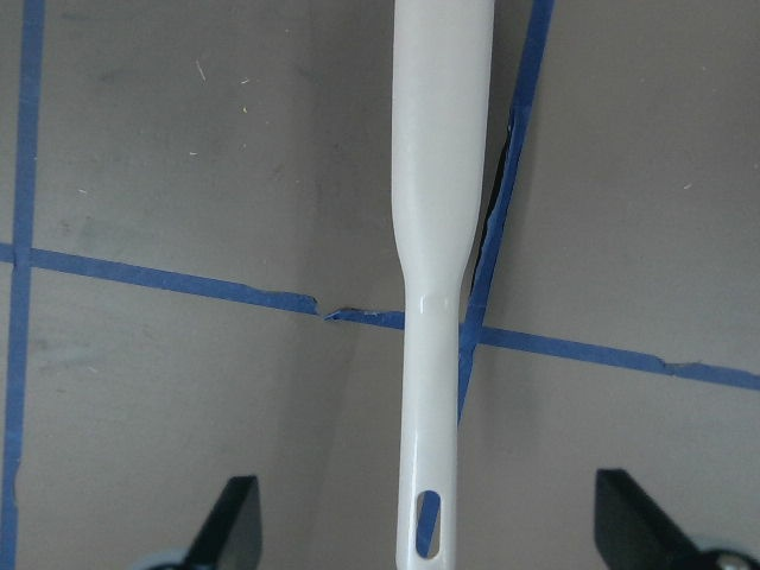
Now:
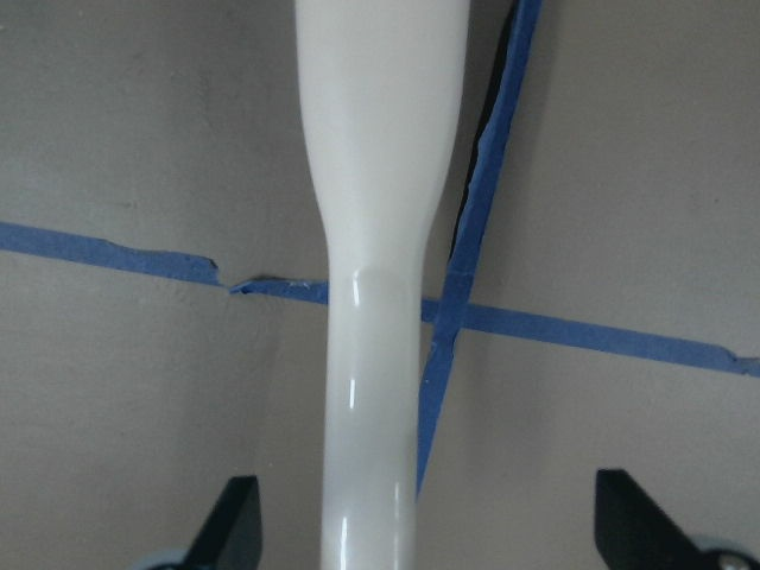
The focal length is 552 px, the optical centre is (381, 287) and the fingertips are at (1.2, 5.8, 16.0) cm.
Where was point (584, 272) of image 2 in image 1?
[559, 304]
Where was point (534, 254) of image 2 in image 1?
[525, 293]
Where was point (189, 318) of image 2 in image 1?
[295, 338]
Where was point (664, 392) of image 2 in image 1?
[618, 389]
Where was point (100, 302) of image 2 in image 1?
[237, 328]
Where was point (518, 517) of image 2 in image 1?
[519, 484]
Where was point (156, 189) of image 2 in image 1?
[281, 251]
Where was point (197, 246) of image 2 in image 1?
[305, 288]
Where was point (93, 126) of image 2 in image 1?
[245, 212]
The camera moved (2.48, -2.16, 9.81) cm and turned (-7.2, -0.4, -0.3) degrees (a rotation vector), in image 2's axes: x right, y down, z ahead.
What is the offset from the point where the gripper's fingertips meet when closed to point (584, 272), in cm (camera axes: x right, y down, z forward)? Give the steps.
In image 1: (559, 304)
Lens distortion: small
With the camera's turn undone = (559, 304) rotated by (7.2, 0.4, 0.3) degrees = (564, 235)
Shift in y = 235 - 272 = -37 px
Pixels from centre = 235 - 287 = -52 px
Depth = (focal length * move down - pixels from centre * move ahead) / shift = (552 * (-2.16) - (-52) * 9.81) / (-37) = (-1192.32 - (-510.12)) / (-37) = -682.2 / (-37) = 18.4 cm
Right of the camera = (x - centre x) * depth / focal length = (584 - 381) * 18.4 / 552 = 6.8 cm
Down from the camera = (y - centre y) * depth / focal length = (272 - 287) * 18.4 / 552 = -0.5 cm
From the fingertips = (right, down, depth) - fingertips = (6.8, -0.5, 18.4) - (1.2, 5.8, 16.0) = (5.6, -6.3, 2.4) cm
Between the fingers? no
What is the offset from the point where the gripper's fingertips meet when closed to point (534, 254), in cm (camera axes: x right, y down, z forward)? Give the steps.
In image 1: (525, 293)
Lens distortion: small
With the camera's turn undone = (525, 293) rotated by (7.2, 0.4, 0.3) degrees = (530, 224)
Shift in y = 224 - 254 = -30 px
Pixels from centre = 224 - 287 = -63 px
Depth = (focal length * move down - pixels from centre * move ahead) / shift = (552 * (-2.16) - (-63) * 9.81) / (-30) = (-1192.32 - (-618.03)) / (-30) = -574.29 / (-30) = 19.1 cm
Right of the camera = (x - centre x) * depth / focal length = (534 - 381) * 19.1 / 552 = 5.3 cm
Down from the camera = (y - centre y) * depth / focal length = (254 - 287) * 19.1 / 552 = -1.1 cm
From the fingertips = (right, down, depth) - fingertips = (5.3, -1.1, 19.1) - (1.2, 5.8, 16.0) = (4.1, -6.9, 3.1) cm
Between the fingers? no
